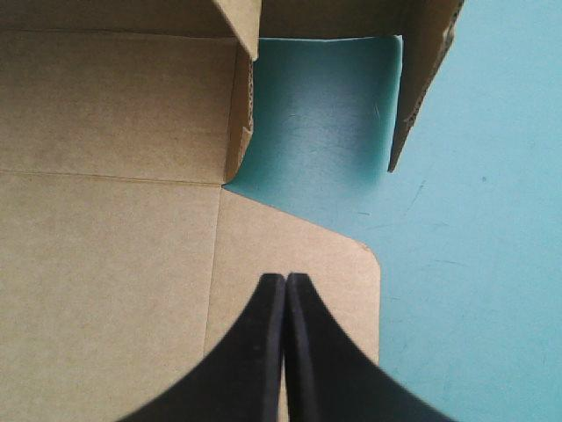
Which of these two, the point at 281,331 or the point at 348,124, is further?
the point at 348,124

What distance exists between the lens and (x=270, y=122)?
27.5 cm

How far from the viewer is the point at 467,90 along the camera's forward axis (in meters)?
0.274

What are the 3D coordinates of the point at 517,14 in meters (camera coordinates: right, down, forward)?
(0.154, -0.114, 0.283)

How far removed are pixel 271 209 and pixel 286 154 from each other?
1.43 inches

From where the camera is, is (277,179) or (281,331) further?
(277,179)

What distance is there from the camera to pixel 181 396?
2.56 inches

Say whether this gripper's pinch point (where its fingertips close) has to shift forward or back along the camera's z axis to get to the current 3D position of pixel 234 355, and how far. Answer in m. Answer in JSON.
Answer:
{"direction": "back", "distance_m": 0.044}

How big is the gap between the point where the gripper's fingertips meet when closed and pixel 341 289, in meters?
0.135

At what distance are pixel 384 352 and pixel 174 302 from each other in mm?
123

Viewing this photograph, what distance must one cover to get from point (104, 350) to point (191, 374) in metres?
0.206

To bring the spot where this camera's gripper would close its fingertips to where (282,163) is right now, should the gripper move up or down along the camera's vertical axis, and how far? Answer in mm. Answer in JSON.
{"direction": "up", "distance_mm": 49}

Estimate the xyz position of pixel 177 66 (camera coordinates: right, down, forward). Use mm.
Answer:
(-66, -81, 283)

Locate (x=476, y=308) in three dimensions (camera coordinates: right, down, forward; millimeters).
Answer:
(111, 66, 247)

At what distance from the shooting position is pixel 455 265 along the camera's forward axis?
252 mm

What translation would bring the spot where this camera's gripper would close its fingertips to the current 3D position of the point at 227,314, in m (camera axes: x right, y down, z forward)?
(-0.031, 0.039, 0.128)

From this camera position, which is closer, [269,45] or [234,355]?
[234,355]

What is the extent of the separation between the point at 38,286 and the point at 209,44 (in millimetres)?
182

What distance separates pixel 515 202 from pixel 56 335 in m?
0.279

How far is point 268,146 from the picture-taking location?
27.2cm

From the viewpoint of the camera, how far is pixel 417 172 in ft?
0.867

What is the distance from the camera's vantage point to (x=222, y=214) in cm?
26.3

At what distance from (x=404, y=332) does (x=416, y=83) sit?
0.140m

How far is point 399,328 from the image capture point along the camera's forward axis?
24.6cm

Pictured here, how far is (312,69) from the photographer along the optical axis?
0.923 ft
